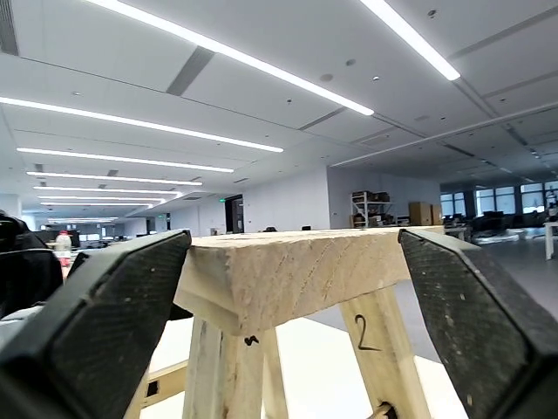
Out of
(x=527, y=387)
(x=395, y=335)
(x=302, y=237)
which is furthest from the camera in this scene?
(x=395, y=335)

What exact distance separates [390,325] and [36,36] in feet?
9.96

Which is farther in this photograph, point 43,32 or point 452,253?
point 43,32

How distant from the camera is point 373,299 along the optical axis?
155 millimetres

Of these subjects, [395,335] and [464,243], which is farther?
[395,335]

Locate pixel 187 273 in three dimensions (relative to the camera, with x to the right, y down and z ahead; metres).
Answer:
(-0.038, 0.019, 0.100)

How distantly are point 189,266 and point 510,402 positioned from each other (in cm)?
9.5

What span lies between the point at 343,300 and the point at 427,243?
0.152 ft

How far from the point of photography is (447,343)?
6.9cm

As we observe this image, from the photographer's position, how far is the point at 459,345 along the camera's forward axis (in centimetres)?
6.5

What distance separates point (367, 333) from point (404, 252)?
0.09m

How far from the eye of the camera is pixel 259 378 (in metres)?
0.11

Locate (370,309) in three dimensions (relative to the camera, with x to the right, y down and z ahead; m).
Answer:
(0.049, 0.051, 0.157)

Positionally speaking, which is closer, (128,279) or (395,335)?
(128,279)

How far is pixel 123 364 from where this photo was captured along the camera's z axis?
6.0cm

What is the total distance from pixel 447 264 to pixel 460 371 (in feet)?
0.09

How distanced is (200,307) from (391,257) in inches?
3.65

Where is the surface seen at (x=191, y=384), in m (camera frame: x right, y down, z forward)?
(-0.045, 0.076, 0.125)

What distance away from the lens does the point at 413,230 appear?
0.09 metres

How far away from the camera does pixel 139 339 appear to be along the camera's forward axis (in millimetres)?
67

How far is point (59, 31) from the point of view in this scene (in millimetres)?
1945

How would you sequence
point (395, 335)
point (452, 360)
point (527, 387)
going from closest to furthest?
point (527, 387)
point (452, 360)
point (395, 335)

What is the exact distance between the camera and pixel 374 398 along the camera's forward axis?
0.547 feet
